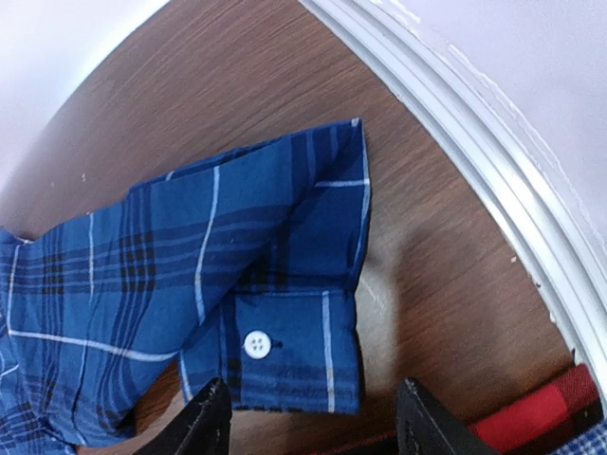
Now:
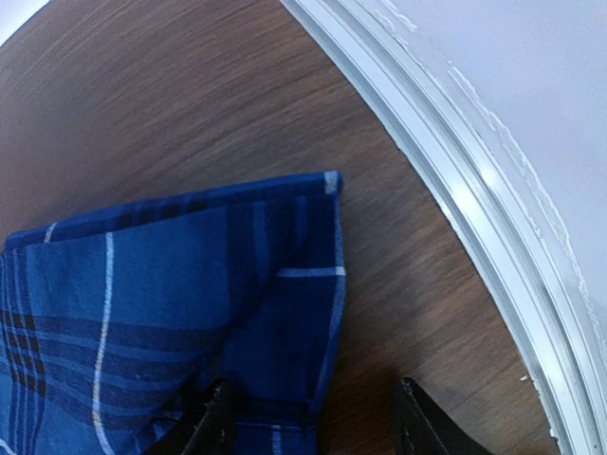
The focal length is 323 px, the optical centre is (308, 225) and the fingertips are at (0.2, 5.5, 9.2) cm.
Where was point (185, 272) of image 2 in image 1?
[267, 175]
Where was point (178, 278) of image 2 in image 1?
[263, 179]
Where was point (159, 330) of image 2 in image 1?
[249, 209]
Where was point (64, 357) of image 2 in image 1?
[174, 255]
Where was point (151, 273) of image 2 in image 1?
[245, 181]
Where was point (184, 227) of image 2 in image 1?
[266, 152]
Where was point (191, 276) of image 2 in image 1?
[270, 176]
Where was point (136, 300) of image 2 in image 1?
[234, 198]
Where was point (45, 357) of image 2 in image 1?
[159, 260]
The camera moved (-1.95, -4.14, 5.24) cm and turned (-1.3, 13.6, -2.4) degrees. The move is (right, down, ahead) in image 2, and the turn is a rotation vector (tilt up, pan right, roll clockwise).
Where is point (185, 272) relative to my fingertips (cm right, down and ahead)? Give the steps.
Match in image 1: (267, 175)
Lens distortion: small
With the camera's turn undone = (267, 175) rotated by (1.3, -13.6, 2.4) degrees = (187, 161)
Disparity in y = 161 - 272 = -111 px
Pixels from centre = 161 - 225 = -64 px
Depth = (focal length · move down - pixels from centre · move ahead) / disparity = (323 · (-4.14) - (-64) · 5.24) / (-111) = (-1337.22 - (-335.36)) / (-111) = -1001.86 / (-111) = 9.0 cm
Right of the camera ≈ -3.6 cm
Down from the camera ≈ 1.4 cm
Offset = (right, down, depth) - fingertips = (-3.6, 1.4, 9.0) - (0.2, 5.5, 9.2) = (-3.8, -4.1, -0.2) cm
Between the fingers? no
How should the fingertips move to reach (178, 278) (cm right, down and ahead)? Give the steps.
Match in image 1: (263, 179)
Lens distortion: small
With the camera's turn undone = (263, 179) rotated by (1.3, -13.6, 2.4) degrees = (183, 165)
Disparity in y = 165 - 278 = -113 px
Pixels from centre = 165 - 225 = -60 px
Depth = (focal length · move down - pixels from centre · move ahead) / disparity = (323 · (-4.14) - (-60) · 5.24) / (-113) = (-1337.22 - (-314.4)) / (-113) = -1022.82 / (-113) = 9.1 cm
Right of the camera ≈ -3.9 cm
Down from the camera ≈ 1.6 cm
Offset = (right, down, depth) - fingertips = (-3.9, 1.6, 9.1) - (0.2, 5.5, 9.2) = (-4.1, -3.9, -0.1) cm
Between the fingers? no
